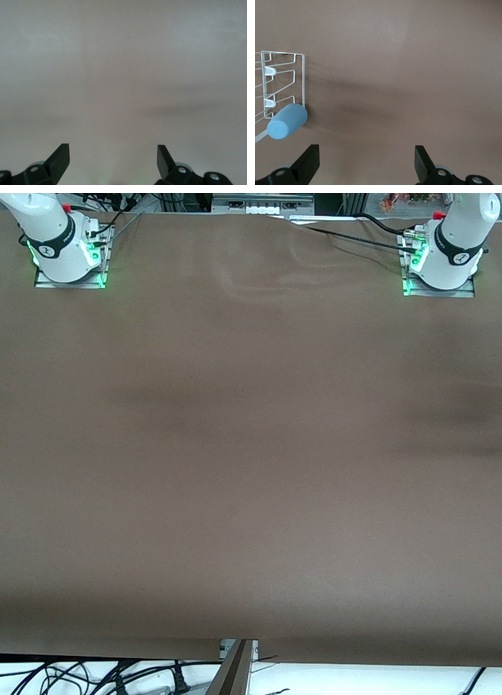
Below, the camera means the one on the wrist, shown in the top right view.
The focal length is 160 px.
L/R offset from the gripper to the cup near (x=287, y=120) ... 9.0 inches left.
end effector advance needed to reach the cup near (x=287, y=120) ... 10.0 inches.
